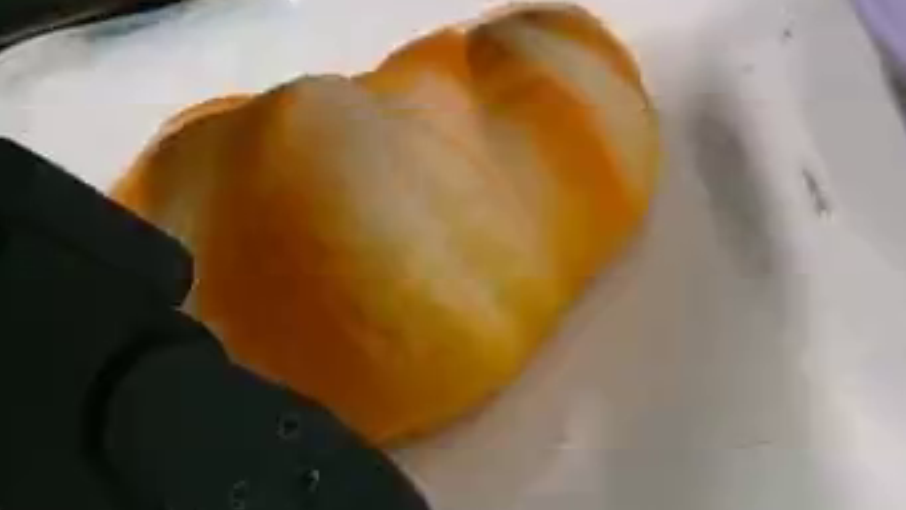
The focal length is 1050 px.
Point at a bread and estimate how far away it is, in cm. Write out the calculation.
Position in the image: (407, 235)
Edge pixels: (340, 76), (532, 360)
Size in pixels = √((532 - 340)² + (360 - 76)²) = 343 px
Real size ≈ 5.2 cm
Depth = focal length · real size / size in pixels = 1050 · 5.2 / 343 = 15.9 cm
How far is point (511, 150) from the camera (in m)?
0.160
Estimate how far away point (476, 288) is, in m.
0.152
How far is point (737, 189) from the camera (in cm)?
18.4
